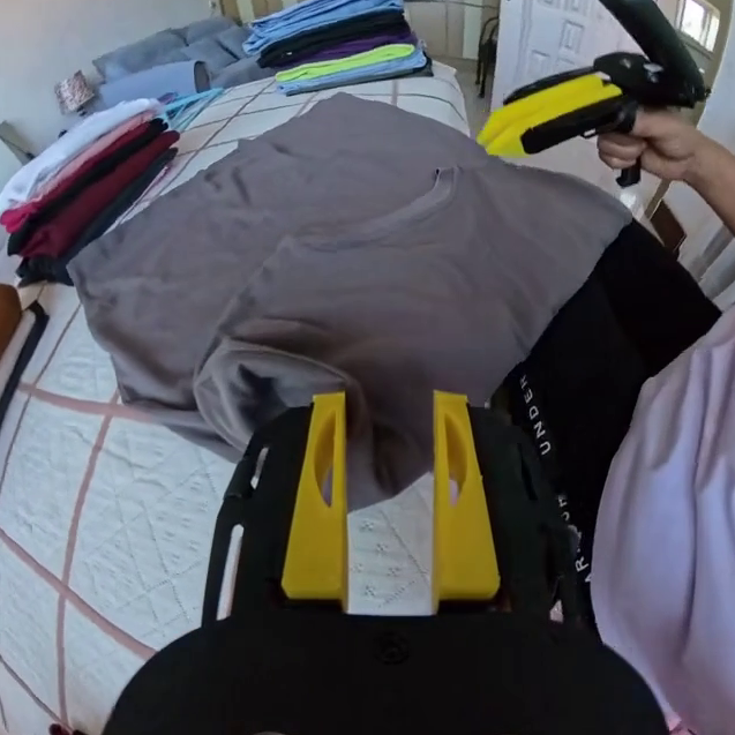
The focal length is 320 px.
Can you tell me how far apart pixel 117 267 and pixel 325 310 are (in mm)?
325

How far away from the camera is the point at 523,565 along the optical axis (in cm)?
5.9

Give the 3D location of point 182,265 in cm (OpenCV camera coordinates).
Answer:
(-20.7, -11.8, 32.5)

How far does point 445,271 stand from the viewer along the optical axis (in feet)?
0.924

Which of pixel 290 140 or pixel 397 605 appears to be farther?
pixel 290 140

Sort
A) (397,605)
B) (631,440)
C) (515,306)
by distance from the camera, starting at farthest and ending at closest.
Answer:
(515,306), (631,440), (397,605)

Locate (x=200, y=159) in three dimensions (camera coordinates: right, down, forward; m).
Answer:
(-0.320, -0.406, 0.509)

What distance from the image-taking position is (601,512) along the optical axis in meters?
0.197

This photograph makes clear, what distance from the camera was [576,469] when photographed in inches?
9.52

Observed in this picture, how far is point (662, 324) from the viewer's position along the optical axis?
26.8 cm

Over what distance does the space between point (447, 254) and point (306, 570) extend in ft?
0.953

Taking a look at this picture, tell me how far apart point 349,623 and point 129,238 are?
21.11 inches

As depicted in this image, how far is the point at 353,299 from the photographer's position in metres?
0.267

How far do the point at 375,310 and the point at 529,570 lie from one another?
0.225 m

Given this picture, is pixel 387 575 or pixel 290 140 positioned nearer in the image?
pixel 387 575

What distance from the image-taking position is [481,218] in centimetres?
32.1

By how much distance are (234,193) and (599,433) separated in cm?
51.2

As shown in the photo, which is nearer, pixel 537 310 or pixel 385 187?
pixel 537 310

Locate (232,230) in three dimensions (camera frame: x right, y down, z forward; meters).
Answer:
(-0.158, -0.163, 0.346)

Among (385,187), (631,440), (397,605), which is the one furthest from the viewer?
(385,187)

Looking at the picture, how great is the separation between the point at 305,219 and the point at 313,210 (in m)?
0.020

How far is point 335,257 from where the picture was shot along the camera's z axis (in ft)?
0.969

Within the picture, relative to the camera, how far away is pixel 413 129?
44.3 centimetres
